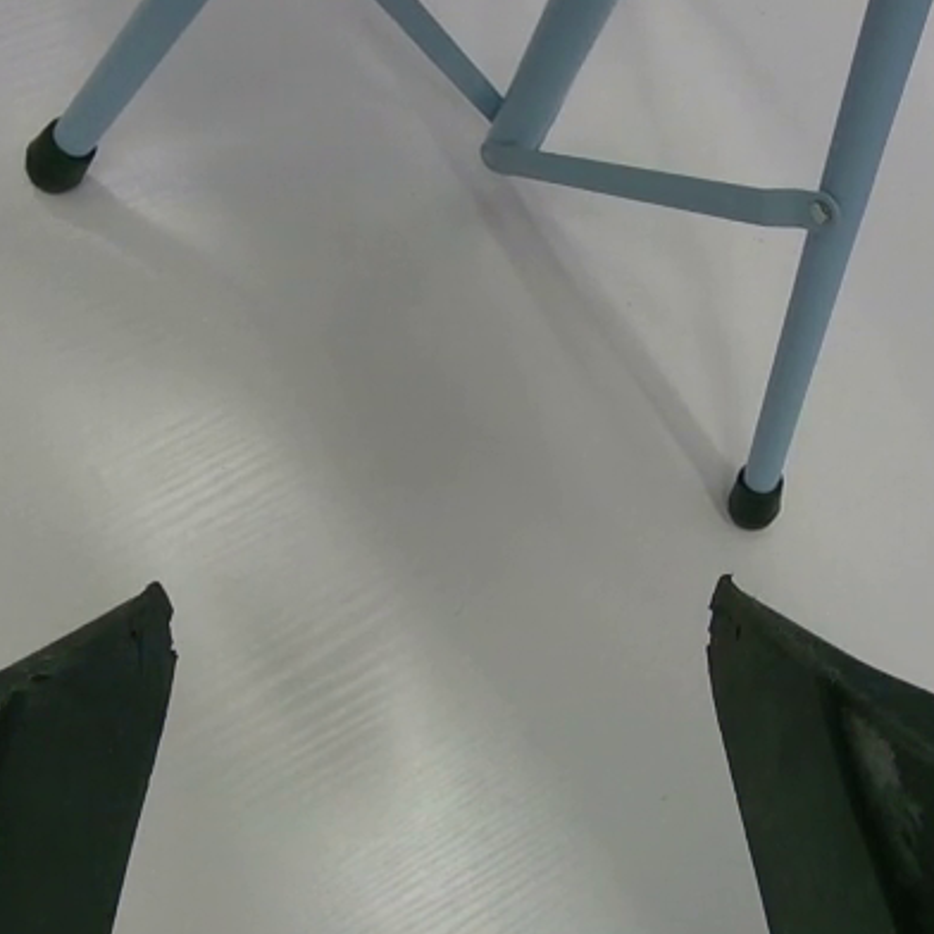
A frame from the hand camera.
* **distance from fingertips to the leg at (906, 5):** 6.5 in
